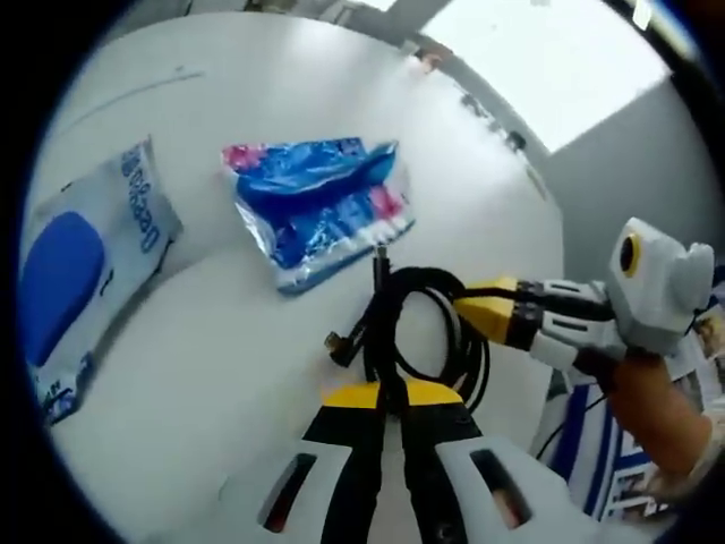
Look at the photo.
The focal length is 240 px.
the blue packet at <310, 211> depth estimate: 5.6in
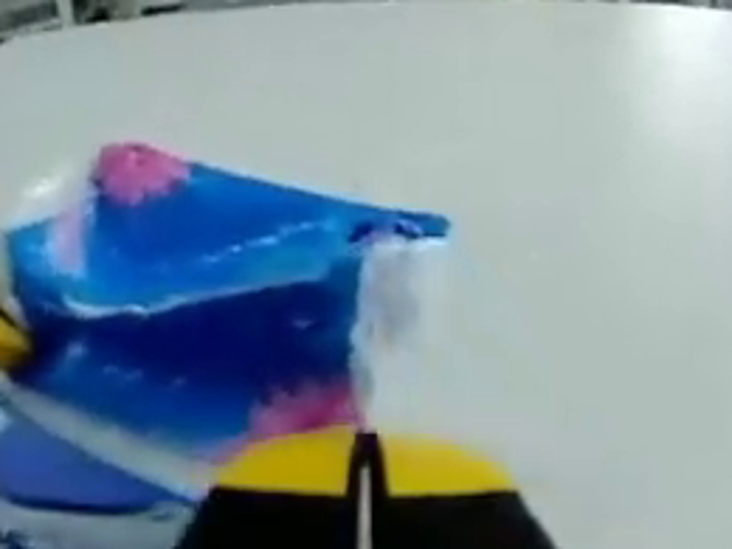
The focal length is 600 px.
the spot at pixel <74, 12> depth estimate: 94.5in
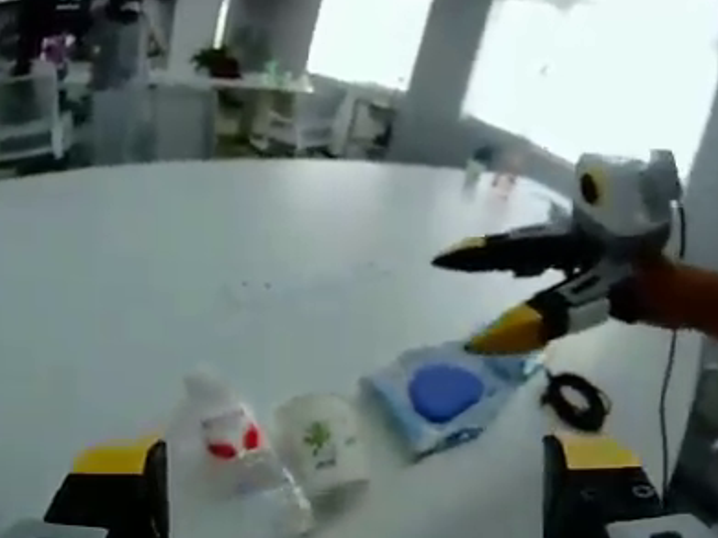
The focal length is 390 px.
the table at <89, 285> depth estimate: 17.3in
